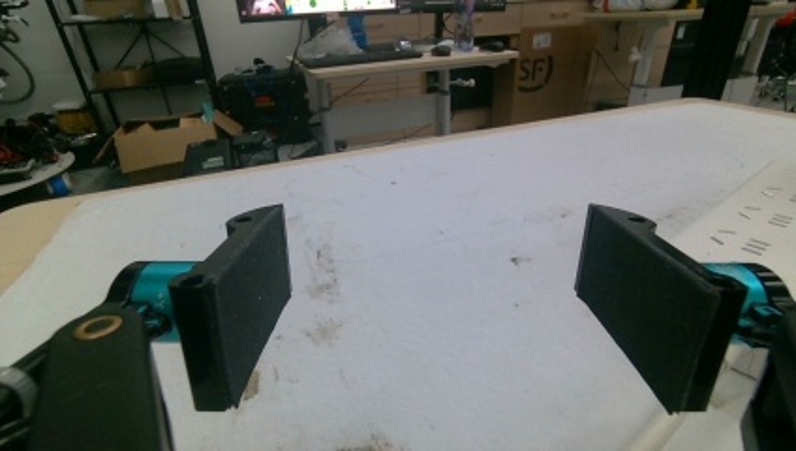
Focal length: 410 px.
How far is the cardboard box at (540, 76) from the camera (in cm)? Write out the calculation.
Real span ≈ 60.9 cm
Edges: (496, 76), (588, 76)
Apparent span = 588 - 496 = 92 px
Distance = focal length * real span / apparent span = 410 * 60.9 / 92 = 271.4 cm
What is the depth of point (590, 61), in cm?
262.2
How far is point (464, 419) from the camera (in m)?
0.163
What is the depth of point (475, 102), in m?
2.737
